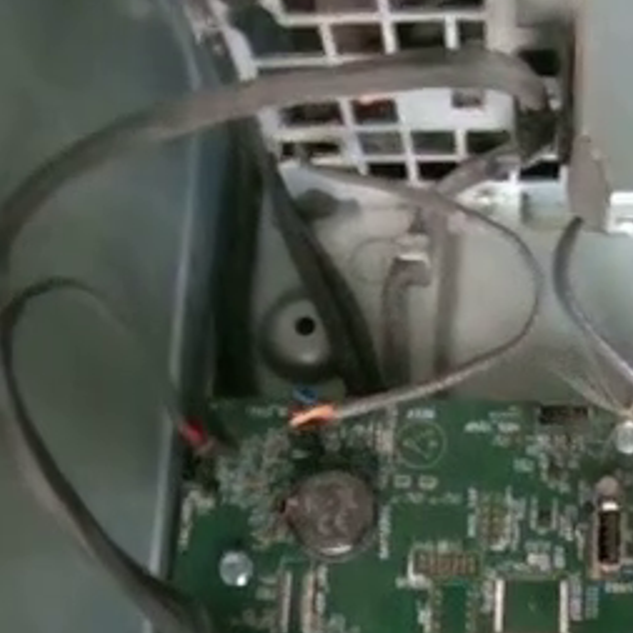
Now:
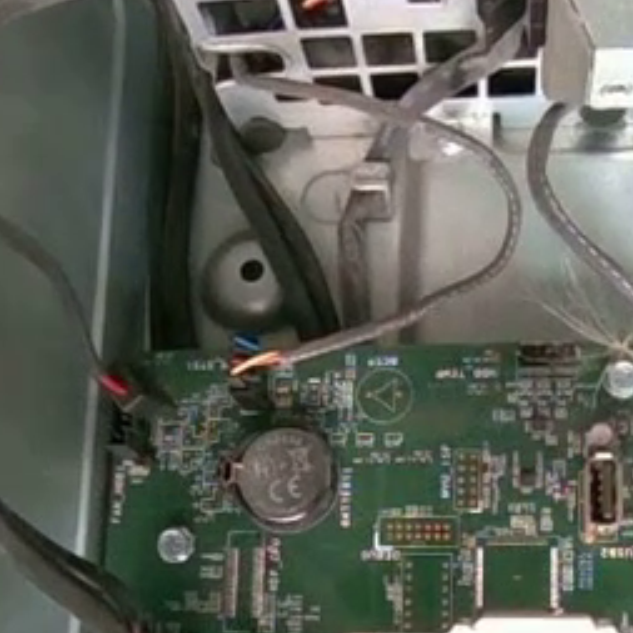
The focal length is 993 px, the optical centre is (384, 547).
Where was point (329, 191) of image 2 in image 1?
[375, 255]
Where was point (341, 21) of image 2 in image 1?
[393, 119]
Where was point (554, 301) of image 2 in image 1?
[570, 371]
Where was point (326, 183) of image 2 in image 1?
[373, 248]
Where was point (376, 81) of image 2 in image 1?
[421, 166]
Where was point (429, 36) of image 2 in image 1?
[469, 133]
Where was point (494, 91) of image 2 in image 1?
[523, 177]
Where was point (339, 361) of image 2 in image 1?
[382, 413]
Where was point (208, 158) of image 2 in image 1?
[269, 224]
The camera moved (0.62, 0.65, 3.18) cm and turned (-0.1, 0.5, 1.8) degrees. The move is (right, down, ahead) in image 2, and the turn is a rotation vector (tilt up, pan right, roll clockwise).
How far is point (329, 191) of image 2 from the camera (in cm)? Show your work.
Same point in image 1: (375, 255)
Lens distortion: small
Without the rotation = (375, 255) rotated by (0.1, -0.5, -1.8) degrees = (357, 254)
Disparity in y = 254 − 191 = 63 px
Pixels from centre = 254 − 547 = -293 px
Depth = (focal length × move down − pixels from centre × move ahead) / disparity = (993 × 0.65 − (-293) × 3.18) / 63 = (645.45 − (-931.74)) / 63 = 1577.19 / 63 = 25.0 cm
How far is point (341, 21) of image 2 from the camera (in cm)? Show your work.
Same point in image 1: (393, 119)
Lens distortion: small
Without the rotation = (393, 119) rotated by (0.1, -0.5, -1.8) degrees = (371, 117)
Disparity in y = 117 − 21 = 96 px
Pixels from centre = 117 − 547 = -430 px
Depth = (focal length × move down − pixels from centre × move ahead) / disparity = (993 × 0.65 − (-430) × 3.18) / 96 = (645.45 − (-1367.4)) / 96 = 2012.85 / 96 = 21.0 cm
